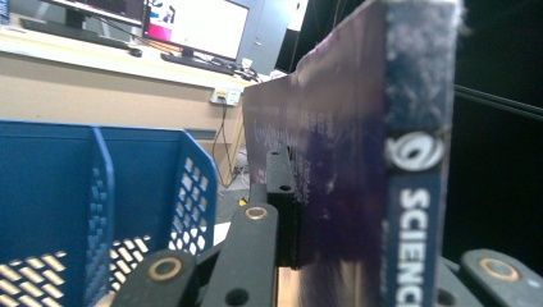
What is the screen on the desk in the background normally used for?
It is normally used for displaying images and text from a computer.
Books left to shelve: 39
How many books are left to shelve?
There are 39 books left to shelve.
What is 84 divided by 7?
It is 12.
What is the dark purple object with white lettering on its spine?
It is a book.
Please compute the straight-line distance between the spot at column 506, row 170 and the spot near column 96, row 192. Tell me briefly.
Around 1.220 m, point to point.
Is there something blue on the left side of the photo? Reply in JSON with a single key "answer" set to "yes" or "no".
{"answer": "yes"}
